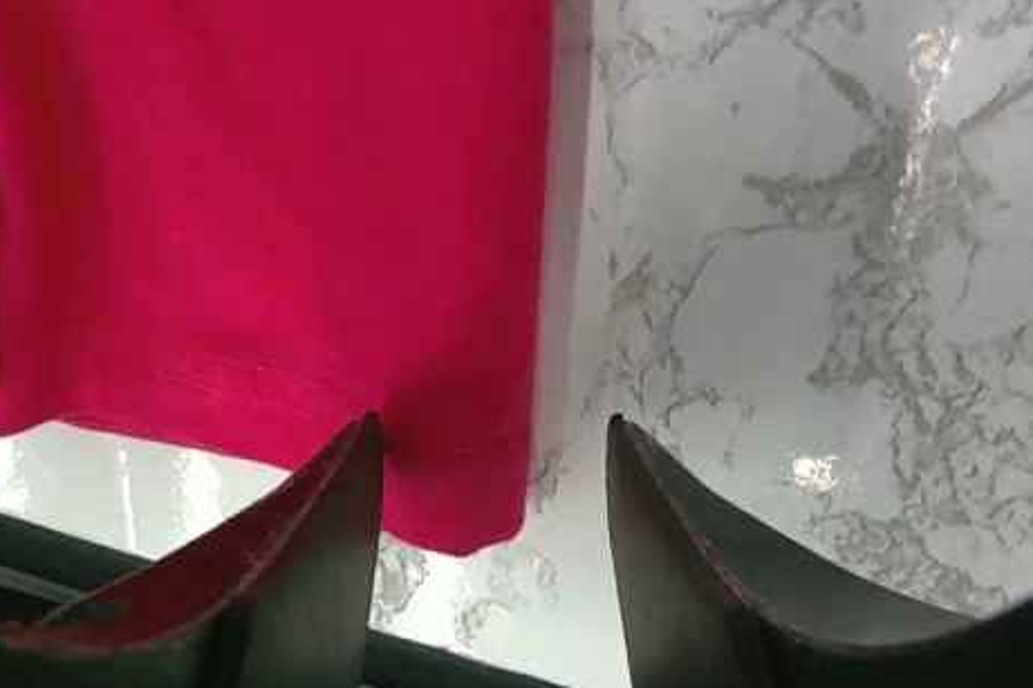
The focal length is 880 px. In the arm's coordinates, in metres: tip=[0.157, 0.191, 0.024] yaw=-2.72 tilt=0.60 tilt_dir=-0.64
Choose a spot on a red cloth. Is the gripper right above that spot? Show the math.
Red cloth: pixel (173, 63)
Going straight down, the gripper lands at: (502, 426)
Gap right in the image ≈ -0.061 m
Gap up in the image ≈ 0.060 m
Image right, in the arm's axes = (cos(yaw), sin(yaw)) = (cos(-2.72), sin(-2.72)) = (-0.912, -0.409)
Image up, in the arm's axes = (-sin(yaw), cos(yaw)) = (0.409, -0.912)
Move = gap right × image right + gap up × image up = -0.061 × (-0.912, -0.409) + 0.060 × (0.409, -0.912) = (0.080, -0.030) m
Target = tip + move = (0.157, 0.191) + (0.080, -0.030) = (0.237, 0.161) m
Distance to move = √(0.080² + (-0.030)²) = 0.085 m
Lined up (within 0.02 m)? 0.085 ≥ 0.02, so no
